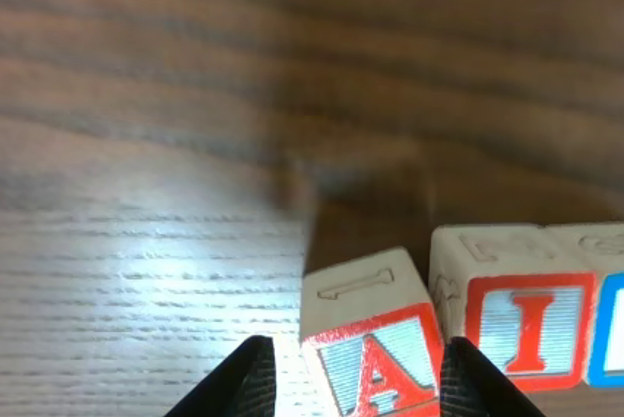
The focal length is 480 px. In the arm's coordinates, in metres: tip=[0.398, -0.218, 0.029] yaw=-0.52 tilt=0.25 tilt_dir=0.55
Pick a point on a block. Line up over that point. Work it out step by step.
Block: at (368, 324)
Spot straight below the gripper: (346, 344)
Offset right in the picture ≈ 0.006 m
Offset up in the picture ≈ 0.004 m
Picture right, in the arm's axes = (cos(yaw), sin(yaw)) = (cos(-0.52), sin(-0.52)) = (0.868, -0.497)
Picture up, in the arm's axes = (-sin(yaw), cos(yaw)) = (0.497, 0.868)
Move = offset right × picture right + offset up × picture up = 0.006 × (0.868, -0.497) + 0.004 × (0.497, 0.868) = (0.007, 0.000) m
New position = tip + move = (0.398, -0.218) + (0.007, 0.000) = (0.405, -0.218) m
Length of the move = √(0.007² + 0.000²) = 0.007 m
Lined up already (within 0.02 m)? 0.007 < 0.02, so yes
